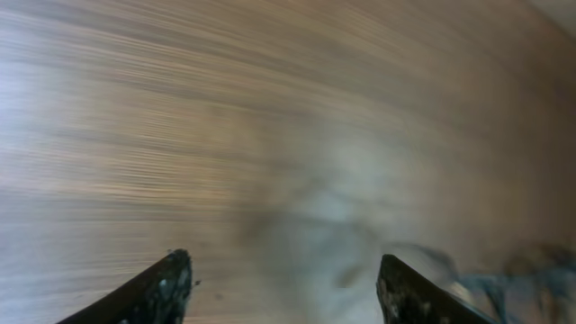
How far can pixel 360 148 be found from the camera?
37.4 cm

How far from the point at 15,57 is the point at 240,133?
18.3 cm

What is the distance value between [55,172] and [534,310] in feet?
3.117

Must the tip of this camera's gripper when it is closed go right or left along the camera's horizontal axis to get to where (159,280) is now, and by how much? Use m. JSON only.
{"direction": "left", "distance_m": 0.031}

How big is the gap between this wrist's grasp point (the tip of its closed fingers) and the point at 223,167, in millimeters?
216

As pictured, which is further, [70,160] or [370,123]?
[370,123]

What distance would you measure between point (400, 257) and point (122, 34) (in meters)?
0.444

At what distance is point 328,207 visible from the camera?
0.366 meters

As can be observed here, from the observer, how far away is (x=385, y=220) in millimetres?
414

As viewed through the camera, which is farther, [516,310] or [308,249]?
[516,310]

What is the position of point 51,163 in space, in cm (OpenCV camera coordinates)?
(-19.3, 0.0, 23.5)

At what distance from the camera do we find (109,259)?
10.42 inches

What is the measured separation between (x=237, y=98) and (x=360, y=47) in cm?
16.7

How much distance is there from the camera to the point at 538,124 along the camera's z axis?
1.837 feet

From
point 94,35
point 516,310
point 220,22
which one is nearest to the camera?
point 94,35

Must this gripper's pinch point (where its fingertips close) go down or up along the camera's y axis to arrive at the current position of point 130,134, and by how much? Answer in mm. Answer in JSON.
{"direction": "up", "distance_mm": 59}

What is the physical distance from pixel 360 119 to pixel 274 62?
0.132 metres

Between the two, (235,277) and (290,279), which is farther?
(290,279)

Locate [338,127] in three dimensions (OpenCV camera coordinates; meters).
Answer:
(0.061, -0.043, 0.355)

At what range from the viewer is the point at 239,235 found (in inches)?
12.53

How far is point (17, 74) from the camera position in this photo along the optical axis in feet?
0.716

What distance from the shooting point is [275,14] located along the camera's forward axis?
299mm

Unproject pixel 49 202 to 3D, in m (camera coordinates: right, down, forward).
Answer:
(-0.198, 0.032, 0.238)

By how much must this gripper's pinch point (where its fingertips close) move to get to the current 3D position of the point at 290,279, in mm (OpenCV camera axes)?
(3, 109, 262)

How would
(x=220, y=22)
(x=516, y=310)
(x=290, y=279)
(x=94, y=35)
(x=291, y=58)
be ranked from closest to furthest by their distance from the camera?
(x=94, y=35), (x=220, y=22), (x=291, y=58), (x=290, y=279), (x=516, y=310)

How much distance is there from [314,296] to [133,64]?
333 millimetres

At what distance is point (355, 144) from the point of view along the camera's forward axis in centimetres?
36.9
